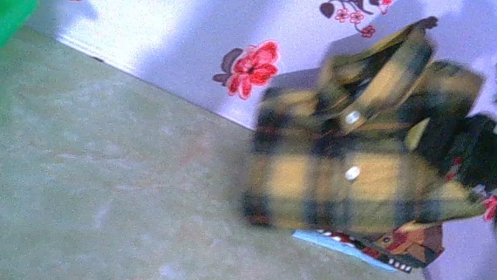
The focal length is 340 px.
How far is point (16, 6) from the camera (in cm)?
34.3
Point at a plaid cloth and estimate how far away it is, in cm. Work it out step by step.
Location: (332, 165)
Opposite edges: (361, 52), (364, 233)
Size in the image = √((364 − 361)² + (233 − 52)²) = 181 px
Actual size ≈ 24.0 cm
Depth = focal length × actual size / size in the image = 340 × 24.0 / 181 = 45.1 cm
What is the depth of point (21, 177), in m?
0.355
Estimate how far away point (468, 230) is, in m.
0.812
